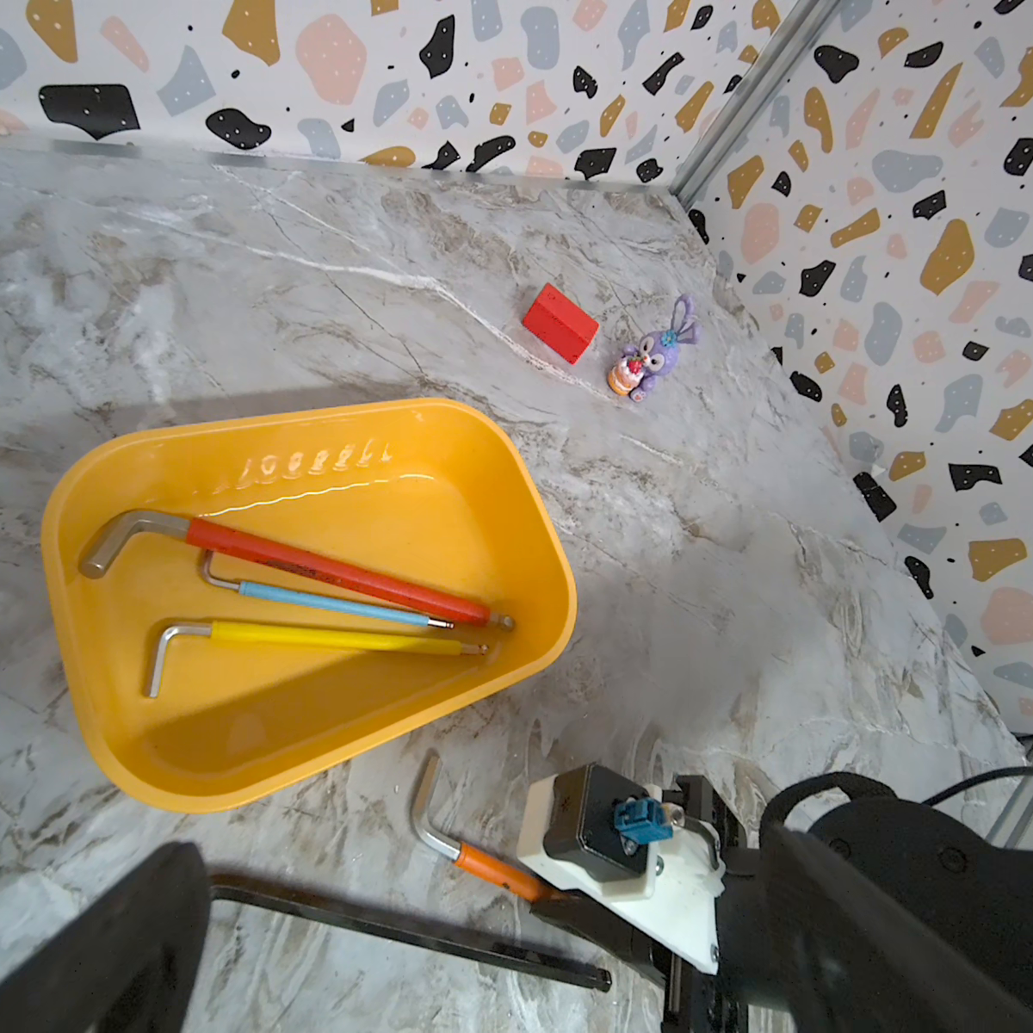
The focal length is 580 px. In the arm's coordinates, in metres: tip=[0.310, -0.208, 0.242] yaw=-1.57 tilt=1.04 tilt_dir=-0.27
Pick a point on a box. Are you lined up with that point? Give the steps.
Box: at (401, 517)
Where the gripper would land if it went straight down: (287, 880)
Offset right in the picture ~ 0.037 m
Offset up in the picture ~ 0.191 m
Picture right, in the arm's axes = (cos(yaw), sin(yaw)) = (cos(-1.57), sin(-1.57)) = (0.001, -1.000)
Picture up, in the arm's axes = (-sin(yaw), cos(yaw)) = (1.000, 0.001)
Move = offset right * picture right + offset up * picture up = 0.037 * (0.001, -1.000) + 0.191 * (1.000, 0.001) = (0.191, -0.037) m
New position = tip + move = (0.310, -0.208) + (0.191, -0.037) = (0.501, -0.245) m
Distance to move = sqrt(0.191**2 + (-0.037)**2) = 0.195 m
Lined up (within 0.02 m)? 0.195 >= 0.02, so no
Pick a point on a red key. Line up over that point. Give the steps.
Red key: at (337, 572)
Where the gripper would land if it went straight down: (287, 880)
Offset right in the picture ~ 0.001 m
Offset up in the picture ~ 0.143 m
Picture right, in the arm's axes = (cos(yaw), sin(yaw)) = (cos(-1.57), sin(-1.57)) = (0.001, -1.000)
Picture up, in the arm's axes = (-sin(yaw), cos(yaw)) = (1.000, 0.001)
Move = offset right * picture right + offset up * picture up = 0.001 * (0.001, -1.000) + 0.143 * (1.000, 0.001) = (0.143, -0.001) m
New position = tip + move = (0.310, -0.208) + (0.143, -0.001) = (0.453, -0.209) m
Distance to move = sqrt(0.143**2 + (-0.001)**2) = 0.143 m
Already lined up (within 0.02 m)? 0.143 >= 0.02, so no
